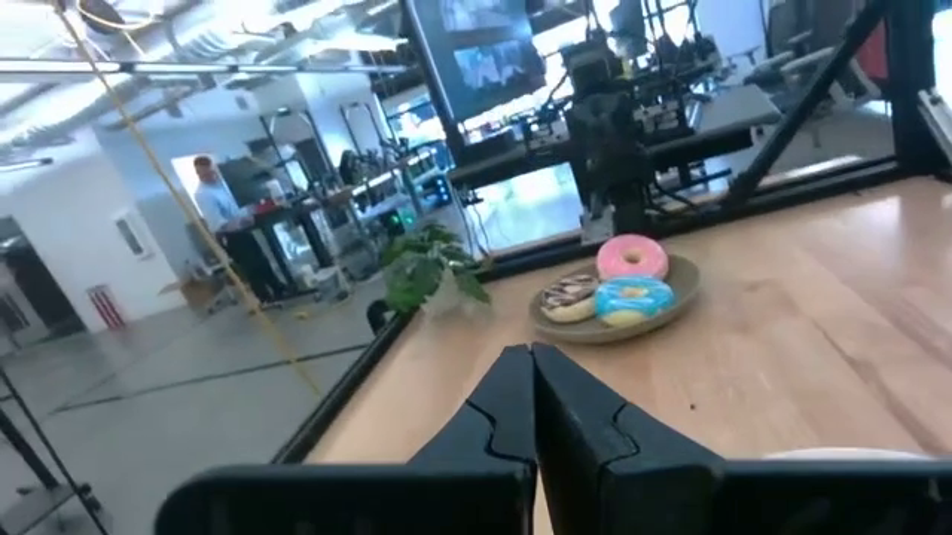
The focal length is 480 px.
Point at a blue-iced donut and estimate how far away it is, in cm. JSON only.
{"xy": [632, 297], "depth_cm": 50.2}
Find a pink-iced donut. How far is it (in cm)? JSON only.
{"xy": [632, 254], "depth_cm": 58.4}
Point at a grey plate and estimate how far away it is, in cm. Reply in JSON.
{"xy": [589, 332], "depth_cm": 49.2}
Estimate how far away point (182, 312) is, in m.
4.809
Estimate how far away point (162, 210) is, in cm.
470.5
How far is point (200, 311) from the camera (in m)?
4.854
